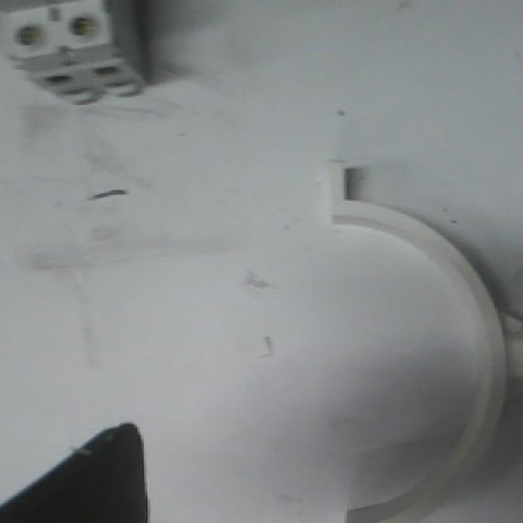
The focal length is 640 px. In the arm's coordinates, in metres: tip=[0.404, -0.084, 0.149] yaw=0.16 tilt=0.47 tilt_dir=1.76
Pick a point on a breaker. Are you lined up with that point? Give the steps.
Breaker: at (78, 48)
Spot straight below the gripper: (360, 417)
Offset right in the image ≈ -0.090 m
Offset up in the image ≈ 0.127 m
Image right, in the arm's axes = (cos(yaw), sin(yaw)) = (cos(0.16), sin(0.16)) = (0.987, 0.159)
Image up, in the arm's axes = (-sin(yaw), cos(yaw)) = (-0.159, 0.987)
Move = offset right × image right + offset up × image up = -0.090 × (0.987, 0.159) + 0.127 × (-0.159, 0.987) = (-0.109, 0.111) m
Target = tip + move = (0.404, -0.084) + (-0.109, 0.111) = (0.295, 0.027) m
Length of the move = √((-0.109)² + 0.111²) = 0.156 m
Lined up (within 0.02 m)? 0.156 ≥ 0.02, so no
